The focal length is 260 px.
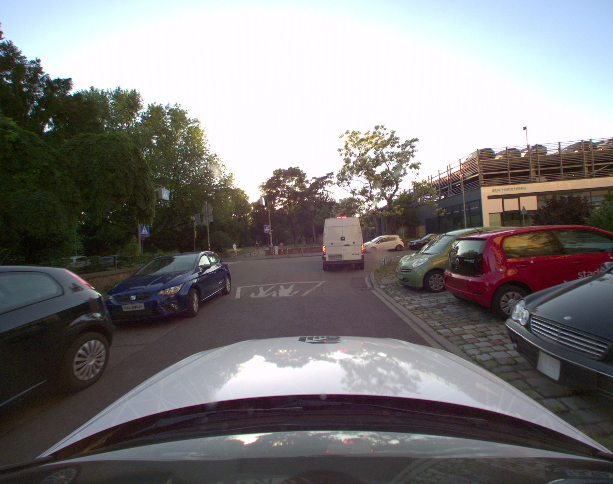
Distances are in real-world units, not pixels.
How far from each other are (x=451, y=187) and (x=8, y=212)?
44.6m

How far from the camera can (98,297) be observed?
10.7 feet

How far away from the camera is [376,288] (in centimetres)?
800

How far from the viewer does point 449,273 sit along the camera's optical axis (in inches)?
204

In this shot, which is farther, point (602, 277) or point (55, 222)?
point (55, 222)

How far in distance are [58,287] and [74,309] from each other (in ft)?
0.96

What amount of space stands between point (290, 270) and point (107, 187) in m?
8.31

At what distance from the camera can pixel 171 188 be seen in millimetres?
31750

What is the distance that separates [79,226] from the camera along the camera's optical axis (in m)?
8.52

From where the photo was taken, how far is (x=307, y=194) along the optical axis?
48.8 metres

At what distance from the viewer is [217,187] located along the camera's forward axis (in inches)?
1222

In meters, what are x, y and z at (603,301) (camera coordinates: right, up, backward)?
(2.71, -0.54, -2.22)

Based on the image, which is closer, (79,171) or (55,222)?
(55,222)

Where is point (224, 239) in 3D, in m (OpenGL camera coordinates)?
(-9.75, 0.28, -31.18)

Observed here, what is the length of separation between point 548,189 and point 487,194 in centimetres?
608

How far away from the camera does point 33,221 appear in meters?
7.07

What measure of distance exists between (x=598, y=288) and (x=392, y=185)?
86.1ft

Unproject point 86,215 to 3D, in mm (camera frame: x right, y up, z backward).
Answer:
(-7785, 930, -9400)

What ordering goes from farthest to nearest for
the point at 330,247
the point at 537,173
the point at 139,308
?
the point at 537,173, the point at 330,247, the point at 139,308

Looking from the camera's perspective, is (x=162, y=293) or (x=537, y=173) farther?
(x=537, y=173)

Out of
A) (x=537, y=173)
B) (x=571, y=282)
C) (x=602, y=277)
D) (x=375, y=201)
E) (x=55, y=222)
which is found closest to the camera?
(x=602, y=277)

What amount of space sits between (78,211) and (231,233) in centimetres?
3222

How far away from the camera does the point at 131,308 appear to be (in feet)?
16.1
